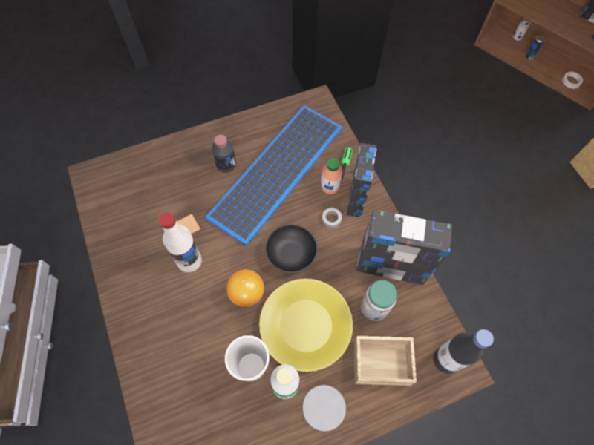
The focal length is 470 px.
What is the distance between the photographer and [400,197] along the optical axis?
2.292 meters

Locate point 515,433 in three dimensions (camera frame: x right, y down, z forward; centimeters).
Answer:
(85.2, 82.3, 184.5)

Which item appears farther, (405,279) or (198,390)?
(405,279)

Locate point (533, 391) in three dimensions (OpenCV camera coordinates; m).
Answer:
(0.956, 0.683, 1.914)

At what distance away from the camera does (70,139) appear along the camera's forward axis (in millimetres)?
2418

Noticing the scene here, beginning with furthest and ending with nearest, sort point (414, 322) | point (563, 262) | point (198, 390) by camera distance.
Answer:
point (563, 262) → point (414, 322) → point (198, 390)

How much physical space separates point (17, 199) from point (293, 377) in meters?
1.936

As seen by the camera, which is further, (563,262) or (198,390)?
(563,262)

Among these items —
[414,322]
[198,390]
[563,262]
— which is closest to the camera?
[198,390]

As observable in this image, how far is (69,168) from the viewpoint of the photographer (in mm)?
1255

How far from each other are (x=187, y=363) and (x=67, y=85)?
6.917ft

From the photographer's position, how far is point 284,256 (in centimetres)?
114.9

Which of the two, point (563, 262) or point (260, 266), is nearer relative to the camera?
point (260, 266)

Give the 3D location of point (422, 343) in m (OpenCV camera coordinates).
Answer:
(0.284, 0.272, 1.067)

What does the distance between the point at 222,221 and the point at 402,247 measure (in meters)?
0.455

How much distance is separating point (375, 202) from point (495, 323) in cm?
114.7

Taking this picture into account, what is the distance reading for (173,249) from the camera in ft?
3.304

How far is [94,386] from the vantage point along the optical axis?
190.4cm

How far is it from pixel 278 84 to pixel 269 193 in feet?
5.033

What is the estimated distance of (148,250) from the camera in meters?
1.157

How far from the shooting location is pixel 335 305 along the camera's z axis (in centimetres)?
108.9

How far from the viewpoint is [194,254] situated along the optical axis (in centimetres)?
107.7

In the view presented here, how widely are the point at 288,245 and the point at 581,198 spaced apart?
1.814 meters
